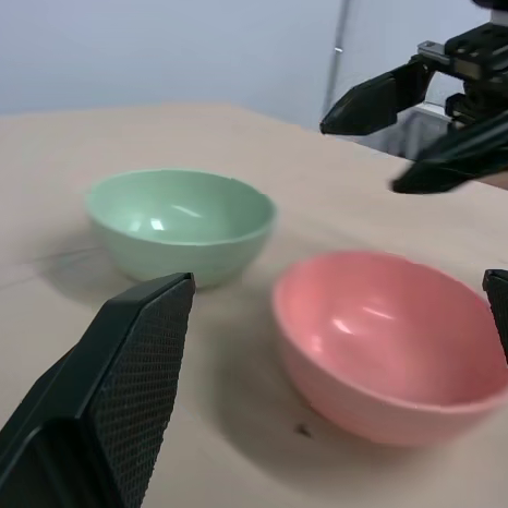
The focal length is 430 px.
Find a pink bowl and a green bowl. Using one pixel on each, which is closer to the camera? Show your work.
Pink bowl: at (391, 349), depth: about 27.2 cm
Green bowl: at (164, 221), depth: about 36.2 cm
Depths: 27.2 < 36.2
Answer: pink bowl
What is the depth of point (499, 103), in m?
0.217
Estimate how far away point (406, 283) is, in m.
0.289
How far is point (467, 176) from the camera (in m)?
0.195
